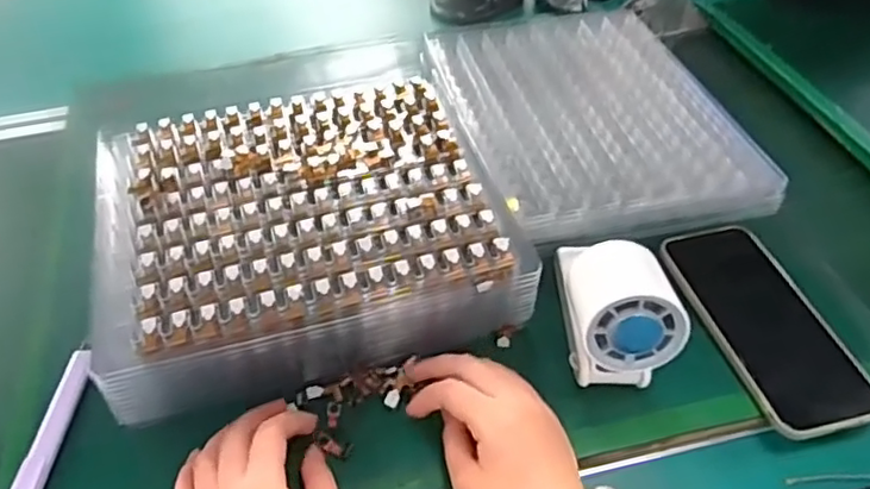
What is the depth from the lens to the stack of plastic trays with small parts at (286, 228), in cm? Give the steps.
Edge pixels: (87, 341), (532, 247)
Physical span across the line of sight: about 34.1 cm
Span in the image = sqrt((532 - 87)^2 + (341 - 247)^2) = 455 px
Focal length: about 690 px
Depth = focal length * physical span / span in the image = 690 * 34.1 / 455 = 51.7 cm
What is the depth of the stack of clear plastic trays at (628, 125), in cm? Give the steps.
Edge pixels: (425, 38), (782, 202)
Physical span across the line of sight: about 36.3 cm
Span in the image = sqrt((782 - 425)^2 + (202 - 38)^2) = 393 px
Depth = focal length * physical span / span in the image = 690 * 36.3 / 393 = 63.7 cm
